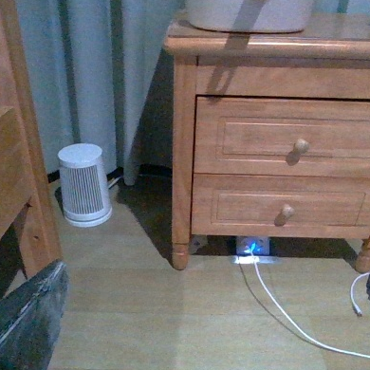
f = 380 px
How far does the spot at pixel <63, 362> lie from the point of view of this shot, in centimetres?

About 66 cm.

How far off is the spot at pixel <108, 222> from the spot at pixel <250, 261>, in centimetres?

About 39 cm.

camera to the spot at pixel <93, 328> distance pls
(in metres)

About 0.73 m.

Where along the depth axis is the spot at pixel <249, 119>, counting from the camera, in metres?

About 0.69 m.

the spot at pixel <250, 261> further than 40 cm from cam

Yes.

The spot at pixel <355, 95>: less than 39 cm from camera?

No.

